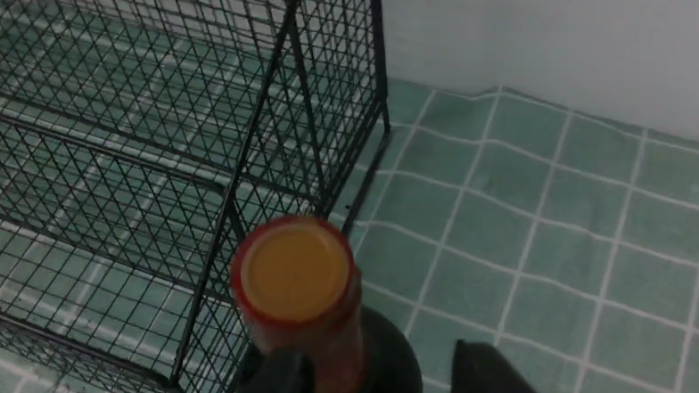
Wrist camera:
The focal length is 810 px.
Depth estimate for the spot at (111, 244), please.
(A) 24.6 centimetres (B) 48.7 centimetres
B
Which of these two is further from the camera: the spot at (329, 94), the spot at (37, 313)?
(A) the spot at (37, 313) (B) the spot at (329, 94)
B
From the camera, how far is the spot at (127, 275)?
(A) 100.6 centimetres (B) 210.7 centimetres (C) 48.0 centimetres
C
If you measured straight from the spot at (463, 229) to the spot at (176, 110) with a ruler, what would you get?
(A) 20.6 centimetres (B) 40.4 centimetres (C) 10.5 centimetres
A
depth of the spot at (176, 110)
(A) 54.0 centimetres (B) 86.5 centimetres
A
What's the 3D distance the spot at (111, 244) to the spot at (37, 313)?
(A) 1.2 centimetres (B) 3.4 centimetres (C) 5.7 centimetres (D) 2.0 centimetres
C
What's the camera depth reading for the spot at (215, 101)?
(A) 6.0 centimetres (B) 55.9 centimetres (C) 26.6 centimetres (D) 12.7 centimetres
B
